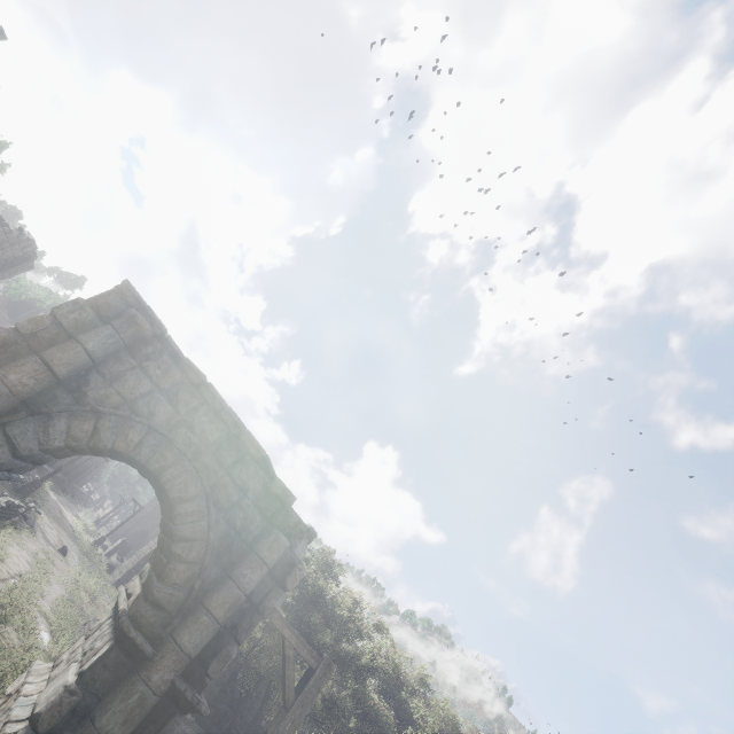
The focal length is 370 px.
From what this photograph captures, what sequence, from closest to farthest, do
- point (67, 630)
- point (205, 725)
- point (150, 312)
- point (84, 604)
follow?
point (150, 312)
point (67, 630)
point (84, 604)
point (205, 725)

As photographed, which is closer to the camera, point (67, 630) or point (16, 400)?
point (16, 400)

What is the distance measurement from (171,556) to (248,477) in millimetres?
2016

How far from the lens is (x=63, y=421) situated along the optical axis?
679 cm

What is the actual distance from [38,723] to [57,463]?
57480mm

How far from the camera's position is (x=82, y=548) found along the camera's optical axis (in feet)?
88.9

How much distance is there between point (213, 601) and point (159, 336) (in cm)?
561

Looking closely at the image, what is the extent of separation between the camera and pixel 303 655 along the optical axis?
623cm

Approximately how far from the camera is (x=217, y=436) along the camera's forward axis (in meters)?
8.23

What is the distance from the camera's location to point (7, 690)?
7141 mm

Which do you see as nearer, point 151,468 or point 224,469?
point 151,468

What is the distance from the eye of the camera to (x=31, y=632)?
9398 mm

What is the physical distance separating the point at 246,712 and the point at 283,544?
22.1 m

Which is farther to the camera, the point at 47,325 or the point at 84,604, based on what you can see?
the point at 84,604

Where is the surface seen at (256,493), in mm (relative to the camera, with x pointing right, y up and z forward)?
(-2521, -2887, 8359)

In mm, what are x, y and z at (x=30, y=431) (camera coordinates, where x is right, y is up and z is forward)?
(-5965, -1148, 6504)

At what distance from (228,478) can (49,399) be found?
3.63 meters

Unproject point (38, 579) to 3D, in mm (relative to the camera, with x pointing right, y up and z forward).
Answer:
(-11422, -7396, 12758)

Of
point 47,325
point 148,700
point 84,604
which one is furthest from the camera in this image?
point 84,604

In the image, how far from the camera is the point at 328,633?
14.0 meters

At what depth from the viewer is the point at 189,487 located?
7.62 m

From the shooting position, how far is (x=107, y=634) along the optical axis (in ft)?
22.9

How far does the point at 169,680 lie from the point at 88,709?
118cm
